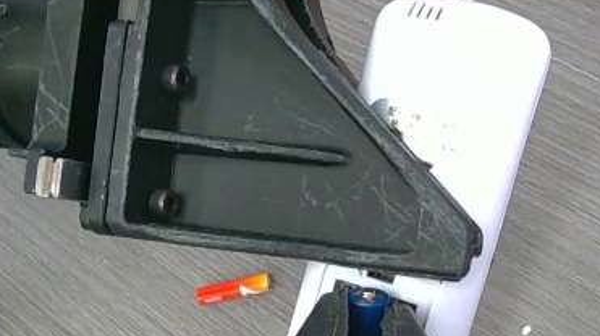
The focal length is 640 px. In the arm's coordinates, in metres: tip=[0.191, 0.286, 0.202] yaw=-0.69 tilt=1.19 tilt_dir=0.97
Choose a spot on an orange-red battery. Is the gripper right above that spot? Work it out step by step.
Orange-red battery: at (251, 286)
Spot straight below the gripper: (365, 314)
Offset right in the picture ≈ -0.107 m
Offset up in the picture ≈ 0.052 m
Picture right, in the arm's axes = (cos(yaw), sin(yaw)) = (cos(-0.69), sin(-0.69)) = (0.771, -0.637)
Picture up, in the arm's axes = (-sin(yaw), cos(yaw)) = (0.637, 0.771)
Move = offset right × picture right + offset up × picture up = -0.107 × (0.771, -0.637) + 0.052 × (0.637, 0.771) = (-0.049, 0.108) m
Goal = tip + move = (0.191, 0.286) + (-0.049, 0.108) = (0.142, 0.394) m
Length of the move = √((-0.049)² + 0.108²) = 0.119 m
Lined up (within 0.02 m)? 0.119 ≥ 0.02, so no
